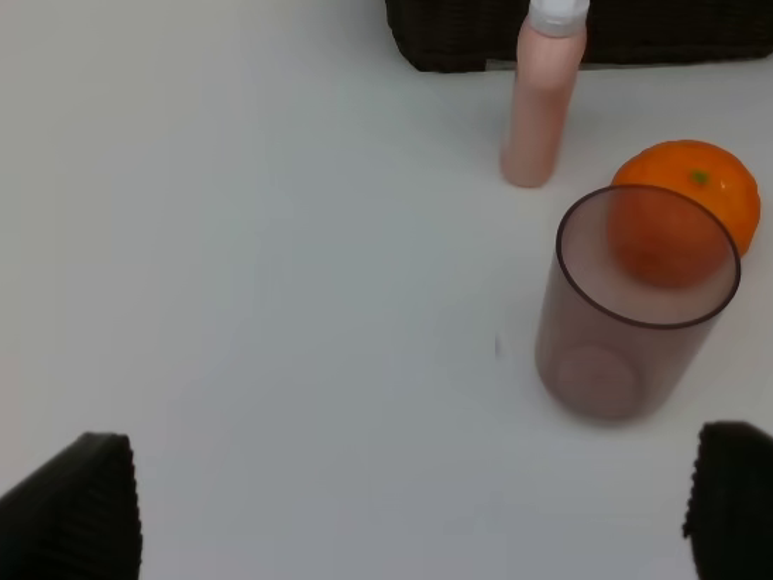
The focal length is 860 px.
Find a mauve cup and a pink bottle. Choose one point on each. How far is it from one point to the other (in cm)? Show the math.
Mauve cup: pixel (643, 280), depth: about 37.9 cm
Pink bottle: pixel (553, 30), depth: about 41.1 cm
Offset across the image: about 12.2 cm
Depth offset = 41.1 - 37.9 = 3.2 cm
Distance = sqrt(offset across the image^2 + depth offset^2) = sqrt(12.2^2 + 3.2^2) = 12.6 cm
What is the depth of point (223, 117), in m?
0.52
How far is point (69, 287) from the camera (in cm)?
44.7
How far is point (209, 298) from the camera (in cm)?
44.4
